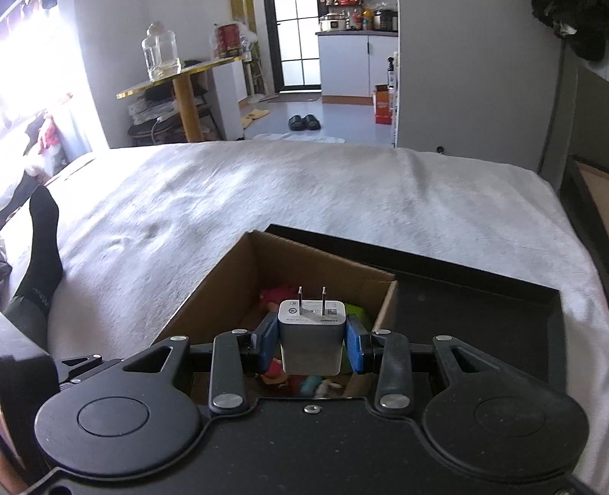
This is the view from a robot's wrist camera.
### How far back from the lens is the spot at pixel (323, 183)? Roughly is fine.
53cm

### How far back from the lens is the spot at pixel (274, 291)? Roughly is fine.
28cm

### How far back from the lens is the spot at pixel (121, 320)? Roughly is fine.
31cm

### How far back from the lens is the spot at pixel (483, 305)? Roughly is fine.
28cm

